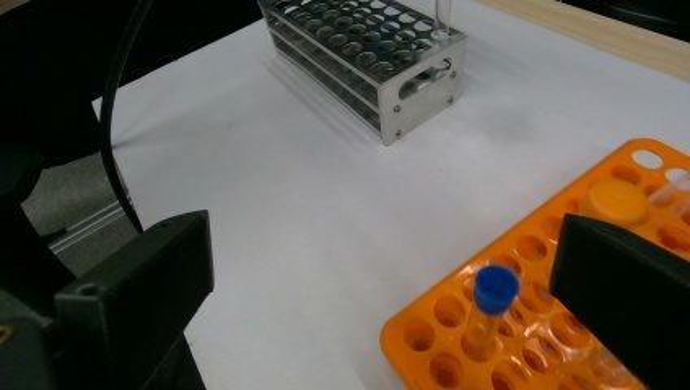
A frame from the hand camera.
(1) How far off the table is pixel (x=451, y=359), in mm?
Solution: Its height is 48 millimeters.
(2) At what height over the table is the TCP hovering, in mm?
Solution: The tips are 167 millimeters up.
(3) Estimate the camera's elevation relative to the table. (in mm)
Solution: It's 262 millimeters up.
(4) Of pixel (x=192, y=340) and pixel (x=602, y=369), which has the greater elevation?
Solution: Pixel (x=602, y=369) is higher.
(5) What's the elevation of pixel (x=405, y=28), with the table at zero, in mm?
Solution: It's 74 millimeters up.
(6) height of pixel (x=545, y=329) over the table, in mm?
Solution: Its height is 49 millimeters.
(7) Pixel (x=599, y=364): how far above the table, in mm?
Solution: Its height is 54 millimeters.
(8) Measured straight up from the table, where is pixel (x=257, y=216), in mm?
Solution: It's 0 millimeters up.
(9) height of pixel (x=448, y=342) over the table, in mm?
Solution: It's 49 millimeters up.
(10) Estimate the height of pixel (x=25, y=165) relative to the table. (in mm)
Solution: Its height is 37 millimeters.
